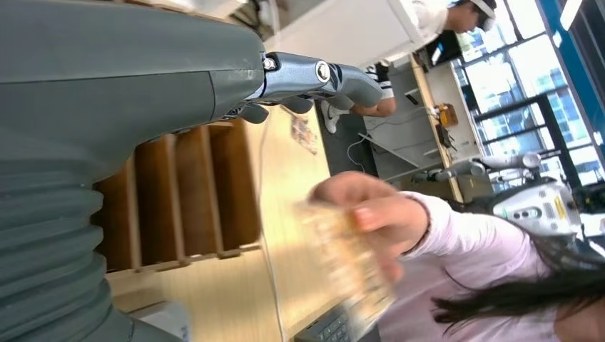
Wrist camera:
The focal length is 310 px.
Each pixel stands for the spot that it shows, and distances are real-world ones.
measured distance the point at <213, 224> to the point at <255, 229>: 1.2 in
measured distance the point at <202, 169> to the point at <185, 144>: 1.0 in
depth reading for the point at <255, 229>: 9.1 in
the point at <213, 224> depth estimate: 8.5 in
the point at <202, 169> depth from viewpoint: 9.0 in
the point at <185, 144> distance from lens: 9.2 in
